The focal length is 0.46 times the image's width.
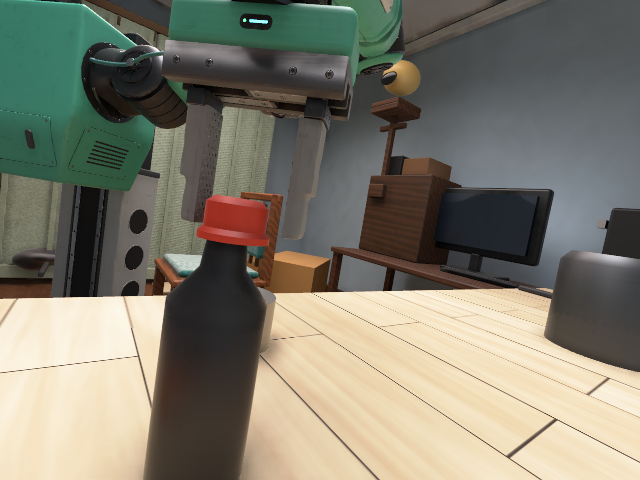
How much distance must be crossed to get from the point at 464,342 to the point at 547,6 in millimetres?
2824

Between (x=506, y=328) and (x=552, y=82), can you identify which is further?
(x=552, y=82)

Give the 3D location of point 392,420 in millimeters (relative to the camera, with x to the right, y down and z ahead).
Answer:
(66, 164, 280)

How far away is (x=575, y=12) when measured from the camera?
2052 mm

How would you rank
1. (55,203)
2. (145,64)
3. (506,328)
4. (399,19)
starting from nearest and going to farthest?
(399,19) < (145,64) < (506,328) < (55,203)

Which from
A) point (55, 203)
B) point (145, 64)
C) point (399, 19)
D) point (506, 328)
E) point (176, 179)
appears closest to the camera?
point (399, 19)

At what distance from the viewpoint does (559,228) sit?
79.52 inches

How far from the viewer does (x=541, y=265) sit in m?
2.082

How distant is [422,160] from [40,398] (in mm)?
2324

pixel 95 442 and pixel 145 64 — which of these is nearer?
pixel 95 442

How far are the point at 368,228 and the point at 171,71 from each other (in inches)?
95.85

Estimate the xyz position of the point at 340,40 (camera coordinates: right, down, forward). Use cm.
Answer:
(1.1, -10.8, 16.7)

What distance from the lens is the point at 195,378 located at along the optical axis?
165 millimetres

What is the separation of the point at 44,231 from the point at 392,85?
3.093 metres

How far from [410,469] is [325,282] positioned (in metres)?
2.724

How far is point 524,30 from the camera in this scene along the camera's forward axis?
2.295 metres

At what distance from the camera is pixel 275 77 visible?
0.174 m

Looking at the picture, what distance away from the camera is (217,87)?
20.1 cm

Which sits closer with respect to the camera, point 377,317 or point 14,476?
point 14,476

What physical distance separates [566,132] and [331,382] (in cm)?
250.2

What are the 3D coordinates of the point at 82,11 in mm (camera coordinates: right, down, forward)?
(-391, -376, 508)

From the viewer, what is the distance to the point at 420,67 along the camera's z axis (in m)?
3.025

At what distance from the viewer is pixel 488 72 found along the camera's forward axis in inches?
97.78
